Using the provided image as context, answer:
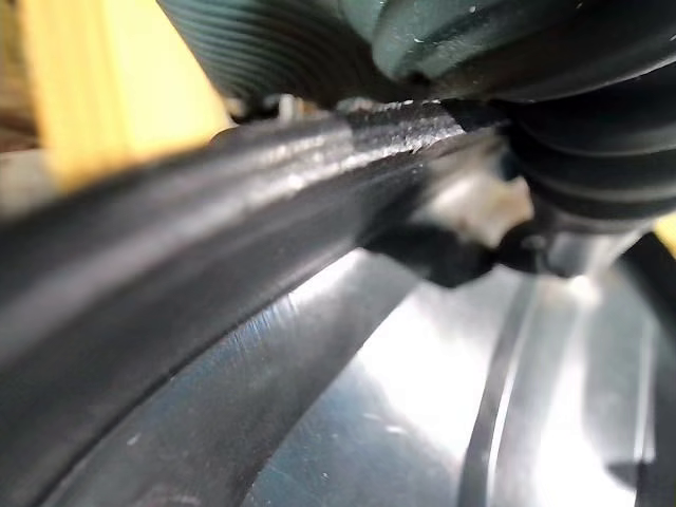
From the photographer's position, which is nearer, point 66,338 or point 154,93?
point 66,338

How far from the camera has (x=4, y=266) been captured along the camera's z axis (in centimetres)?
3.5

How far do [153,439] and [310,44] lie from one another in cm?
10.2

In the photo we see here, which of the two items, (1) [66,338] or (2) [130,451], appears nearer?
(1) [66,338]

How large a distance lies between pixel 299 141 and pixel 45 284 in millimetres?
51

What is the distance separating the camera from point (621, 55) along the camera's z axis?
0.058 metres

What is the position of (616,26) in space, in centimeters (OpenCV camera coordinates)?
(4.8, -4.3, 5.5)

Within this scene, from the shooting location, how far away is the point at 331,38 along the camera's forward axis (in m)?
0.069

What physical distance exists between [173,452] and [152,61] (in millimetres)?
99

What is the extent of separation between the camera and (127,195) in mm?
55

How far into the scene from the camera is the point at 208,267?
7.0cm

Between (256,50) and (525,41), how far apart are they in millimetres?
61

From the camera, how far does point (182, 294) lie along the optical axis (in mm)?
69

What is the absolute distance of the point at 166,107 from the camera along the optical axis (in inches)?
3.25

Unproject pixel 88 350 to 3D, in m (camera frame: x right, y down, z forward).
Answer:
(-0.049, 0.016, 0.061)

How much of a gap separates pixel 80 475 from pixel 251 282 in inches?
2.22

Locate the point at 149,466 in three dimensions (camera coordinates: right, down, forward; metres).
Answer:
(-0.049, 0.050, 0.079)

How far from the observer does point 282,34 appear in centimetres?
7.3

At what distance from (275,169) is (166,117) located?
41 millimetres

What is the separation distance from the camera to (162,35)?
81 millimetres
